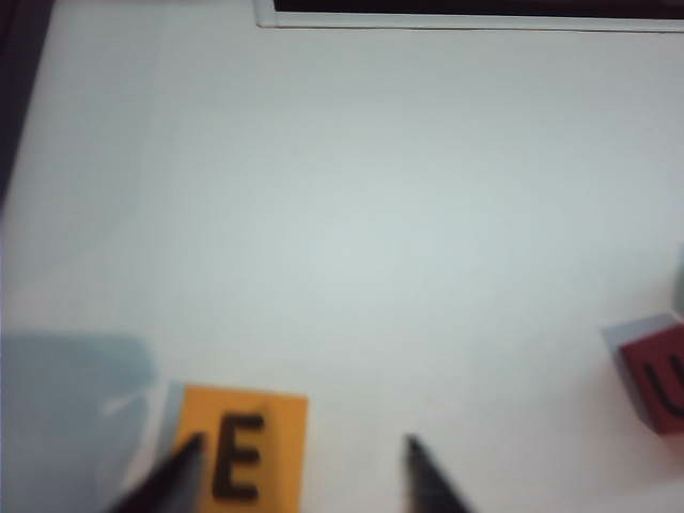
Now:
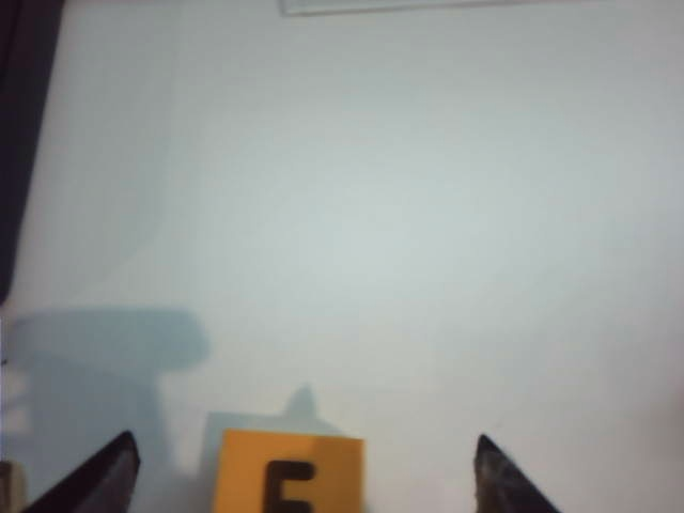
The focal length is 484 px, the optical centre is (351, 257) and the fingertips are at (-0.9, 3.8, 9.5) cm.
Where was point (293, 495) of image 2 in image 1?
[244, 444]
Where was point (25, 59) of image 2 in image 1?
[16, 54]
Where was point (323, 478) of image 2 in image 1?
[270, 431]
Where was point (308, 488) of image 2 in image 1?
[257, 439]
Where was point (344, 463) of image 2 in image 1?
[290, 418]
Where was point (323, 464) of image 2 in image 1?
[271, 419]
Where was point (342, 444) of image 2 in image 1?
[289, 402]
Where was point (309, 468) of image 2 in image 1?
[259, 422]
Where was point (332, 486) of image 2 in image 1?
[279, 438]
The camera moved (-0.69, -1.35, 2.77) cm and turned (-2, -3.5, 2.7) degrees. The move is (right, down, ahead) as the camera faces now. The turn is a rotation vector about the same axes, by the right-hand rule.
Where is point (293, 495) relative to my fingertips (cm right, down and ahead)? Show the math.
Same point in image 1: (244, 444)
Lens distortion: small
Without the rotation = (244, 444) rotated by (2, 3.5, -2.7) degrees = (284, 427)
Disparity in y = 427 - 495 = -68 px
Pixels from centre = 427 - 257 = 170 px
Depth = (focal length * move down - pixels from centre * move ahead) / disparity = (484 * (-1.35) - 170 * 2.77) / (-68) = (-653.4 - 470.9) / (-68) = -1124.3 / (-68) = 16.5 cm
Right of the camera = (x - centre x) * depth / focal length = (293 - 351) * 16.5 / 484 = -2.0 cm
Down from the camera = (y - centre y) * depth / focal length = (495 - 257) * 16.5 / 484 = 8.1 cm
From the fingertips = (right, down, depth) - fingertips = (-2.0, 8.1, 16.5) - (-0.9, 3.8, 9.5) = (-1.1, 4.3, 7.0) cm
Between the fingers? no
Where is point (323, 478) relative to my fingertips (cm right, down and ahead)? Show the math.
Same point in image 1: (270, 431)
Lens distortion: small
Without the rotation = (270, 431) rotated by (2, 3.5, -2.7) degrees = (309, 414)
Disparity in y = 414 - 478 = -64 px
Pixels from centre = 414 - 257 = 157 px
Depth = (focal length * move down - pixels from centre * move ahead) / disparity = (484 * (-1.35) - 157 * 2.77) / (-64) = (-653.4 - 434.89) / (-64) = -1088.29 / (-64) = 17.0 cm
Right of the camera = (x - centre x) * depth / focal length = (323 - 351) * 17.0 / 484 = -1.0 cm
Down from the camera = (y - centre y) * depth / focal length = (478 - 257) * 17.0 / 484 = 7.8 cm
From the fingertips = (right, down, depth) - fingertips = (-1.0, 7.8, 17.0) - (-0.9, 3.8, 9.5) = (-0.1, 4.0, 7.5) cm
Between the fingers? no
